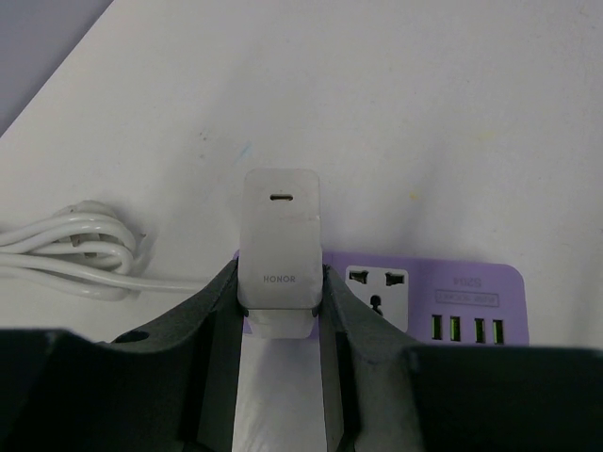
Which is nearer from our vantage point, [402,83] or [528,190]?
[528,190]

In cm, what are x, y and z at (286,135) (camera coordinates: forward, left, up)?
(26.4, 0.9, 6.7)

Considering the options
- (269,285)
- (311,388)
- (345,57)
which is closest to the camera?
(311,388)

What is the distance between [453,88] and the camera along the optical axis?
27.0 centimetres

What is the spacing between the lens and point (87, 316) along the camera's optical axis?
8.98 inches

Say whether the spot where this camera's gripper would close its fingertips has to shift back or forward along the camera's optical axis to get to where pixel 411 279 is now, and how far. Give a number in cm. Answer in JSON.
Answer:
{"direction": "forward", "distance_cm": 4.9}

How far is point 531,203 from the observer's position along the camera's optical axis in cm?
23.9

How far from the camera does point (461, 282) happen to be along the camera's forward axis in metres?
0.20

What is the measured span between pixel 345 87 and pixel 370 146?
0.175ft

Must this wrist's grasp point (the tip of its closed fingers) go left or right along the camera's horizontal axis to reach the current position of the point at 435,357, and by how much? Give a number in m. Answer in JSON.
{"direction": "right", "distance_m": 0.019}

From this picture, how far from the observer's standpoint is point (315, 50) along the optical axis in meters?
0.29

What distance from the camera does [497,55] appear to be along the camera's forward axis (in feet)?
0.91

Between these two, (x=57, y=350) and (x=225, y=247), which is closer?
(x=57, y=350)

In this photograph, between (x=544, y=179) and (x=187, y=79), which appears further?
(x=187, y=79)

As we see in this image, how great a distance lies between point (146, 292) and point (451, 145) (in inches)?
8.91

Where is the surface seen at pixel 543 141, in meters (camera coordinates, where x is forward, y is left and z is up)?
(0.253, -0.169, 0.060)

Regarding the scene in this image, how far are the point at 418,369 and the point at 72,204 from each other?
0.25 meters

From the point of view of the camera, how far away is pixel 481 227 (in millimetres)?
236

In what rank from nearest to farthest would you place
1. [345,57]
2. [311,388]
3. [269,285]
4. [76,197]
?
[311,388], [269,285], [76,197], [345,57]

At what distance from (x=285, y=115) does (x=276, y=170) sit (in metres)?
0.14

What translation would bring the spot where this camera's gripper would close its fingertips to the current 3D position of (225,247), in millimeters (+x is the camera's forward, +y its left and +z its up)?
(90, 42, 5)

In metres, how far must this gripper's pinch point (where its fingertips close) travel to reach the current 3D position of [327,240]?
0.09

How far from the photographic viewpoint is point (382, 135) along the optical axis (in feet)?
0.85

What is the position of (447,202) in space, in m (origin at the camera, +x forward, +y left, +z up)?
(0.242, -0.097, 0.017)

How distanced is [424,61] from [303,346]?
0.974 feet

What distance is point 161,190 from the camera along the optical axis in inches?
10.01

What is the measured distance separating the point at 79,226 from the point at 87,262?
0.03 metres
